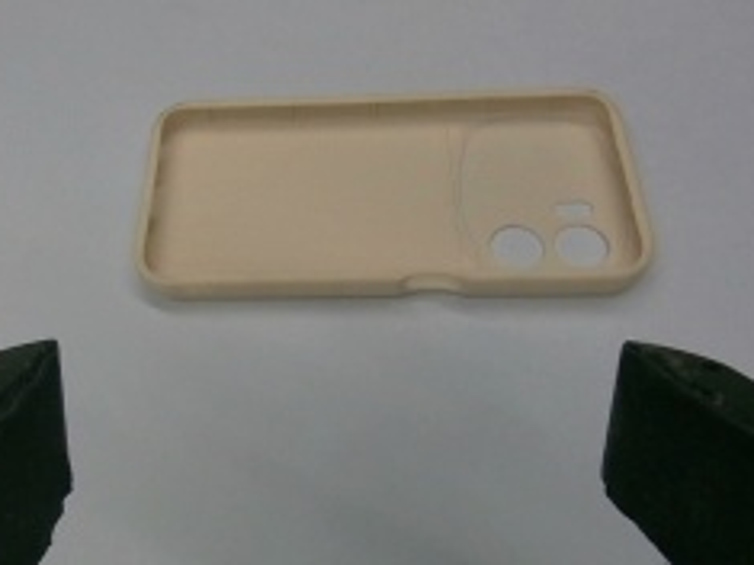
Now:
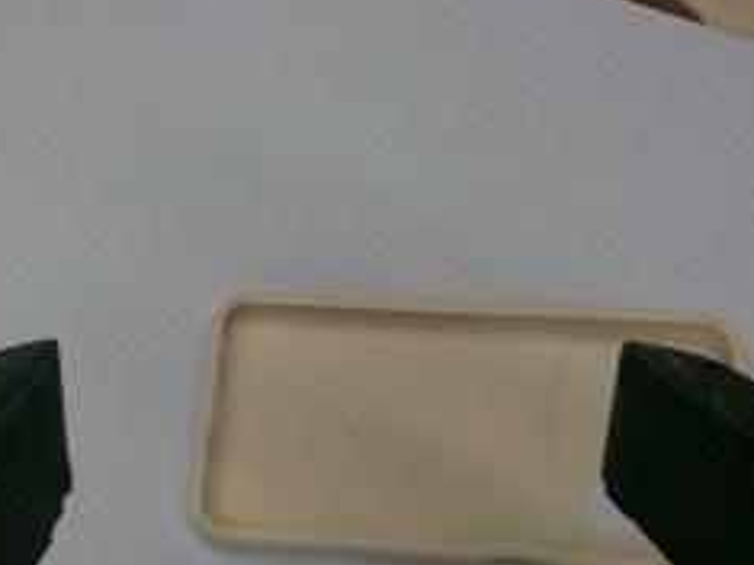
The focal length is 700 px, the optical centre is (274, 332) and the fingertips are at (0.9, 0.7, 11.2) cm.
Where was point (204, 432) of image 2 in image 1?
[145, 212]
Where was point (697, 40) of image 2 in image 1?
out of view
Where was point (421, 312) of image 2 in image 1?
[339, 109]
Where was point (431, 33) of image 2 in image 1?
out of view
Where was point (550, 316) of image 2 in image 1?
[453, 103]
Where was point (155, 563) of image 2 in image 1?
[103, 318]
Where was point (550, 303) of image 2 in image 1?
[453, 95]
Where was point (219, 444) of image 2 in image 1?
[159, 226]
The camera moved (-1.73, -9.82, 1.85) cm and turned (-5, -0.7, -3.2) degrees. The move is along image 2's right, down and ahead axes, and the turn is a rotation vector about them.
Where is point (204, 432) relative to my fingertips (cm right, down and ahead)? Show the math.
Same point in image 1: (145, 212)
Lens distortion: small
Corrected for the turn = (145, 212) rotated by (5, 0.7, 3.2) degrees = (160, 141)
Shift in y = 141 - 432 = -291 px
Pixels from centre = 141 - 332 = -191 px
Depth = (focal length * move down - pixels from centre * move ahead) / shift = (700 * (-9.82) - (-191) * 1.85) / (-291) = (-6874 - (-353.35)) / (-291) = -6520.65 / (-291) = 22.4 cm
Right of the camera = (x - centre x) * depth / focal length = (204 - 274) * 22.4 / 700 = -2.2 cm
Down from the camera = (y - centre y) * depth / focal length = (432 - 332) * 22.4 / 700 = 3.2 cm
Offset = (right, down, depth) - fingertips = (-2.2, 3.2, 22.4) - (0.9, 0.7, 11.2) = (-3.1, 2.5, 11.2) cm
Between the fingers? no
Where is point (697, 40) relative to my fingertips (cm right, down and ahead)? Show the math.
Same point in image 1: out of view, so can't triangulate
Depth ~ 26.7 cm
Right of the camera ~ 16.3 cm
Down from the camera ~ -11.3 cm
Offset = (right, down, depth) - fingertips = (16.3, -11.3, 26.7) - (0.9, 0.7, 11.2) = (15.4, -12.0, 15.5) cm
Between the fingers? no
